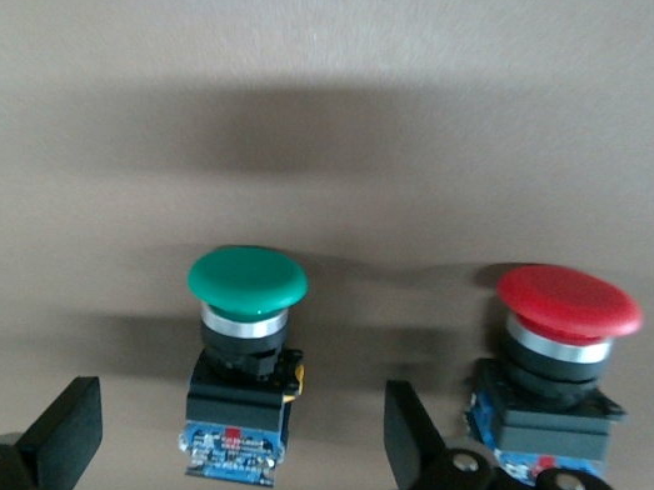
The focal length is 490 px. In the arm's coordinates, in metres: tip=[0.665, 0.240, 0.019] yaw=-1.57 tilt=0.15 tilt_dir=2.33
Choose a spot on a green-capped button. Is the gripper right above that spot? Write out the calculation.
Green-capped button: at (246, 283)
Where the gripper would land: (247, 392)
Error right in the picture ≈ 0.000 m
Error up in the picture ≈ 0.039 m
Picture right, in the arm's axes = (cos(yaw), sin(yaw)) = (cos(-1.57), sin(-1.57)) = (0.001, -1.000)
Picture up, in the arm's axes = (-sin(yaw), cos(yaw)) = (1.000, 0.001)
Move = error right · picture right + error up · picture up = 0.000 · (0.001, -1.000) + 0.039 · (1.000, 0.001) = (0.039, 0.000) m
New position = tip + move = (0.665, 0.240) + (0.039, 0.000) = (0.704, 0.240) m
Length of the move = √(0.039² + 0.000²) = 0.039 m
Lined up (within 0.02 m)? 0.039 ≥ 0.02, so no
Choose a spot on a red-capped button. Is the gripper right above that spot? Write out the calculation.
Red-capped button: at (567, 305)
Where the gripper would land: (247, 392)
Error right in the picture ≈ 0.098 m
Error up in the picture ≈ 0.035 m
Picture right, in the arm's axes = (cos(yaw), sin(yaw)) = (cos(-1.57), sin(-1.57)) = (0.001, -1.000)
Picture up, in the arm's axes = (-sin(yaw), cos(yaw)) = (1.000, 0.001)
Move = error right · picture right + error up · picture up = 0.098 · (0.001, -1.000) + 0.035 · (1.000, 0.001) = (0.035, -0.098) m
New position = tip + move = (0.665, 0.240) + (0.035, -0.098) = (0.700, 0.142) m
Length of the move = √(0.035² + (-0.098)²) = 0.104 m
Lined up (within 0.02 m)? 0.104 ≥ 0.02, so no
